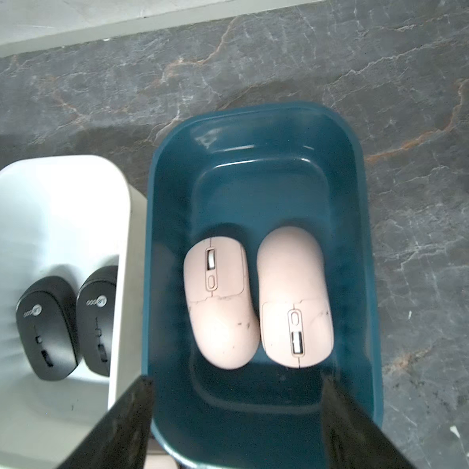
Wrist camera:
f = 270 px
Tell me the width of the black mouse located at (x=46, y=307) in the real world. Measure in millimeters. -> Somewhere near 54 millimetres.
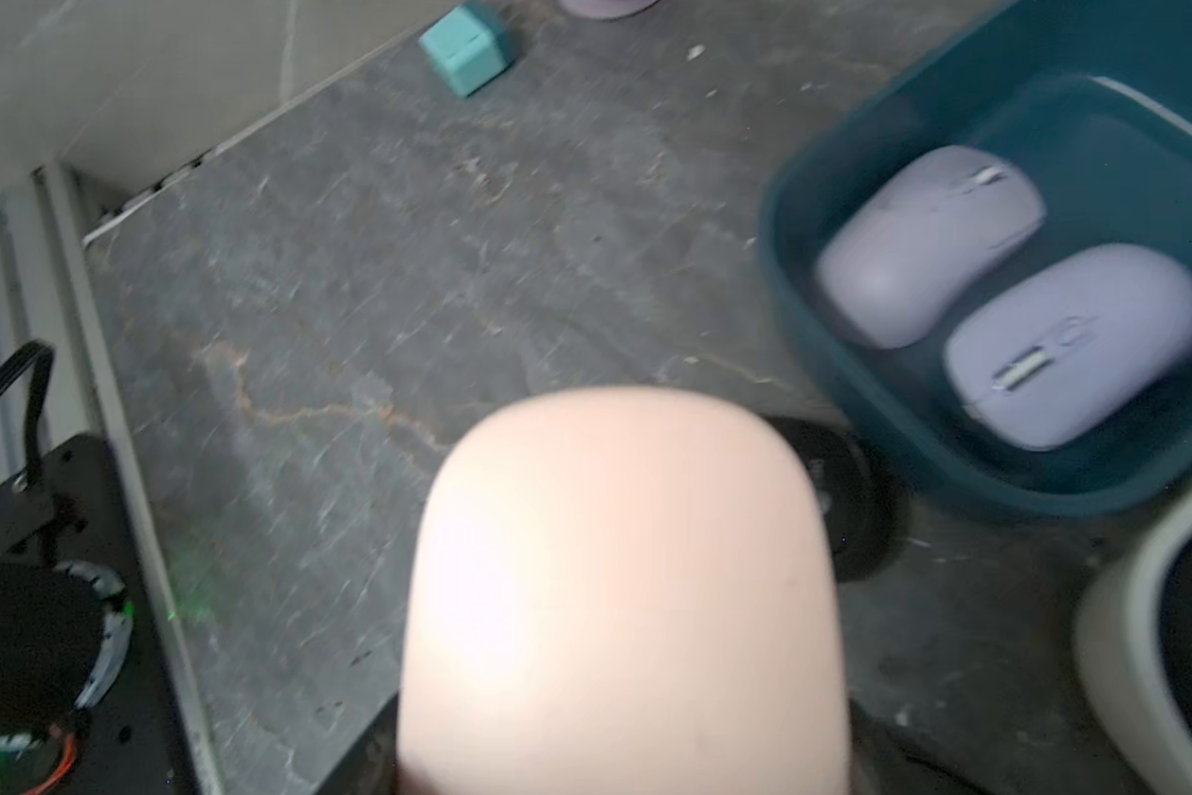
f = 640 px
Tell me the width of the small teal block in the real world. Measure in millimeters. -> Somewhere near 48 millimetres.
